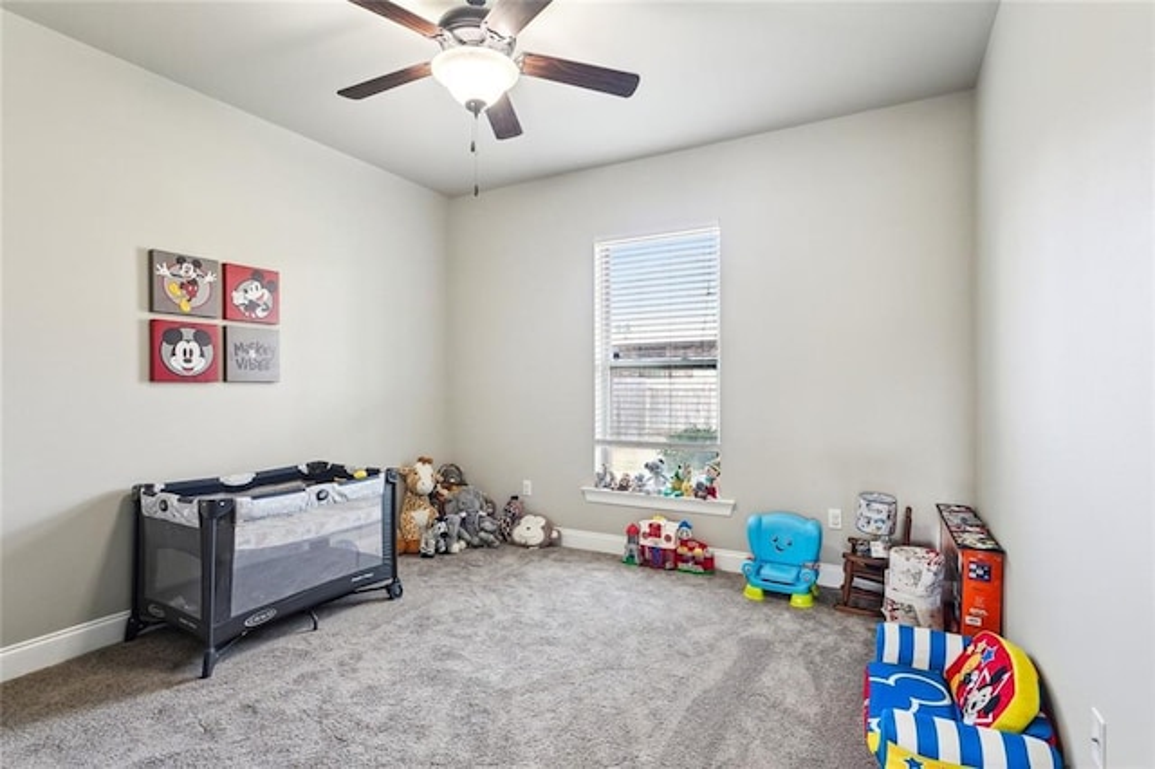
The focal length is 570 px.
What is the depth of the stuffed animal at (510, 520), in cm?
418.0
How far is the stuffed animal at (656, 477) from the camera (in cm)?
384.4
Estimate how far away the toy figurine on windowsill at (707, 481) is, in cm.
362.5
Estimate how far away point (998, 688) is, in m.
1.649
